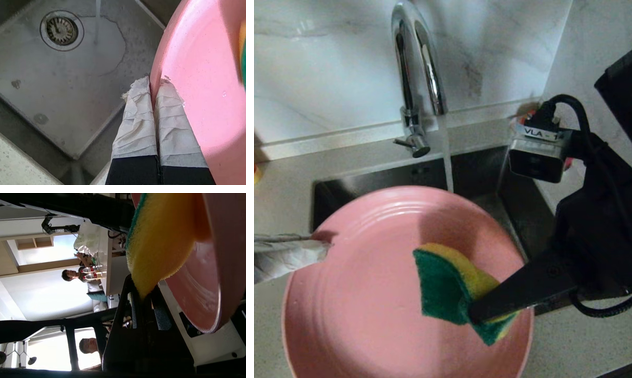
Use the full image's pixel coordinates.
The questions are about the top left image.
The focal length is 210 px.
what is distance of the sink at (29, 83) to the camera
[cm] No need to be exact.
Around 56 centimetres.
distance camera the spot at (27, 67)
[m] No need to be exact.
Looks like 0.56 metres.
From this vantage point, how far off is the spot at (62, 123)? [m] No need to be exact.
Around 0.56 metres.
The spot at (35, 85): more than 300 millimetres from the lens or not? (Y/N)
Y
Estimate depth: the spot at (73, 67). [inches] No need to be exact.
Around 23 inches.
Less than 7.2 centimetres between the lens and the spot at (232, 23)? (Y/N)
N
